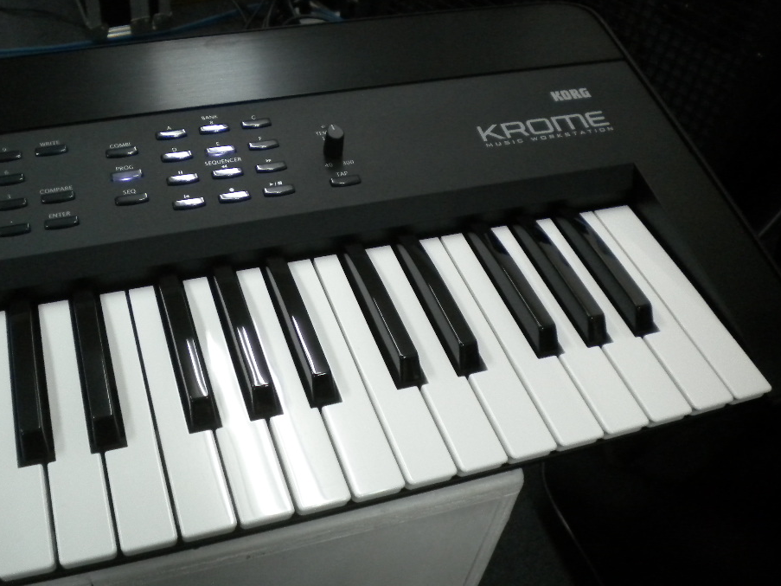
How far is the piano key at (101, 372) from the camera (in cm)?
40.0
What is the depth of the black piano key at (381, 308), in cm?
43.3
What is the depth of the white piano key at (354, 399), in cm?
41.3
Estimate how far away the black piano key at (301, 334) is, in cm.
41.7
